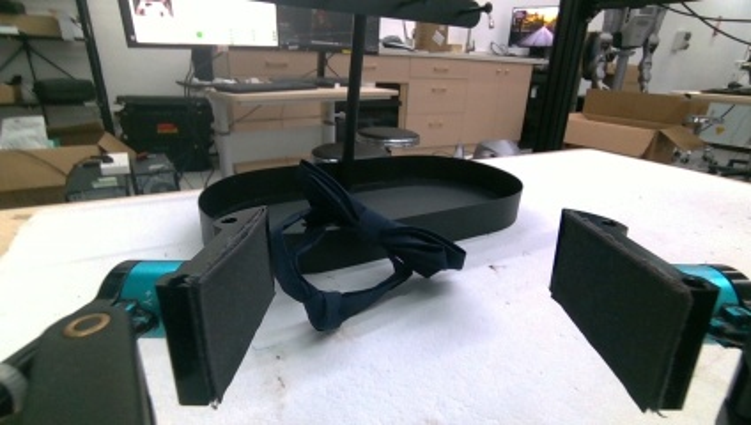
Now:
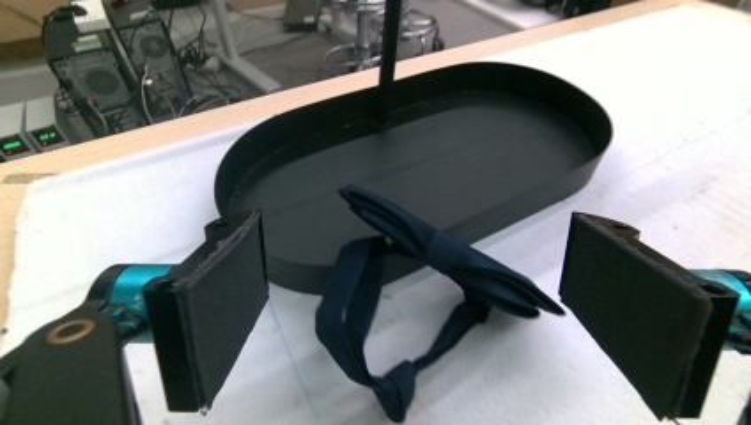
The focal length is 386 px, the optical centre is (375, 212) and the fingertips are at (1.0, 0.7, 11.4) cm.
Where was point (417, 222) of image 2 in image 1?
[354, 200]
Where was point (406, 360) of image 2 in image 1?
[338, 291]
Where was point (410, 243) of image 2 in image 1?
[347, 209]
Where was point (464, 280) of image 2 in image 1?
[388, 240]
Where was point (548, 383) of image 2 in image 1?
[462, 328]
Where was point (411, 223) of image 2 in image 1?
[349, 196]
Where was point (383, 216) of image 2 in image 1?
[327, 184]
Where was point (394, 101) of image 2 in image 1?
[356, 178]
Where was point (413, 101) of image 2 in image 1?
[372, 180]
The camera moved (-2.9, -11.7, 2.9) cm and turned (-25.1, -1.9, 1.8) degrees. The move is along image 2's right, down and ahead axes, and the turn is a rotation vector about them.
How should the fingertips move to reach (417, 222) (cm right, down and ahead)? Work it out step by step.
Match in image 1: (354, 200)
Lens distortion: small
Without the rotation = (354, 200) rotated by (25.1, 1.9, -1.8) degrees = (362, 17)
Parallax in y = 17 - 222 = -205 px
Pixels from centre = 17 - 212 = -195 px
Depth = (focal length * move down - pixels from centre * move ahead) / parallax = (386 * (-11.7) - (-195) * 2.9) / (-205) = (-4516.2 - (-565.5)) / (-205) = -3950.7 / (-205) = 19.3 cm
Right of the camera = (x - centre x) * depth / focal length = (417 - 375) * 19.3 / 386 = 2.1 cm
Down from the camera = (y - centre y) * depth / focal length = (222 - 212) * 19.3 / 386 = 0.5 cm
From the fingertips = (right, down, depth) - fingertips = (2.1, 0.5, 19.3) - (1.0, 0.7, 11.4) = (1.1, -0.2, 7.9) cm
Between the fingers? no
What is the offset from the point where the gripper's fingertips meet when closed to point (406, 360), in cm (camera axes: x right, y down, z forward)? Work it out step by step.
Match in image 1: (338, 291)
Lens distortion: small
Without the rotation = (338, 291) rotated by (25.1, 1.9, -1.8) degrees = (351, 120)
Parallax in y = 120 - 360 = -240 px
Pixels from centre = 120 - 212 = -92 px
Depth = (focal length * move down - pixels from centre * move ahead) / parallax = (386 * (-11.7) - (-92) * 2.9) / (-240) = (-4516.2 - (-266.8)) / (-240) = -4249.4 / (-240) = 17.7 cm
Right of the camera = (x - centre x) * depth / focal length = (406 - 375) * 17.7 / 386 = 1.4 cm
Down from the camera = (y - centre y) * depth / focal length = (360 - 212) * 17.7 / 386 = 6.8 cm
From the fingertips = (right, down, depth) - fingertips = (1.4, 6.8, 17.7) - (1.0, 0.7, 11.4) = (0.4, 6.1, 6.3) cm
Between the fingers? no
